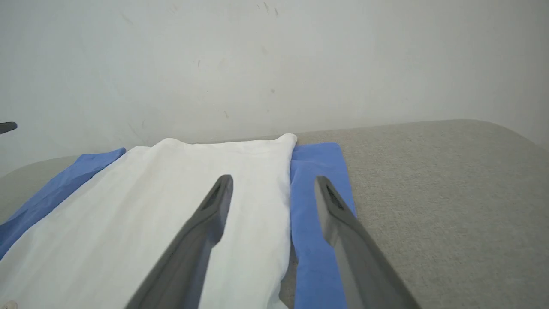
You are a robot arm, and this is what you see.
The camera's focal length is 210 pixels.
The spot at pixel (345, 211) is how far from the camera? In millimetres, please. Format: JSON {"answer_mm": 86}
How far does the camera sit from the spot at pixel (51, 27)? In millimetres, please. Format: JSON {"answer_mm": 416}
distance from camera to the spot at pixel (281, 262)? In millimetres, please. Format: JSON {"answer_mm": 180}
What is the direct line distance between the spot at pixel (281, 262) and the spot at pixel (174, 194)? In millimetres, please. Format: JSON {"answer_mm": 180}
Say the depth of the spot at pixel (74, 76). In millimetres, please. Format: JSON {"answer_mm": 481}
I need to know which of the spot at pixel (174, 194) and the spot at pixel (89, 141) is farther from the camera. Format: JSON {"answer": "spot at pixel (89, 141)"}
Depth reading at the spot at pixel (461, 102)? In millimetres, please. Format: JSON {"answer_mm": 490}
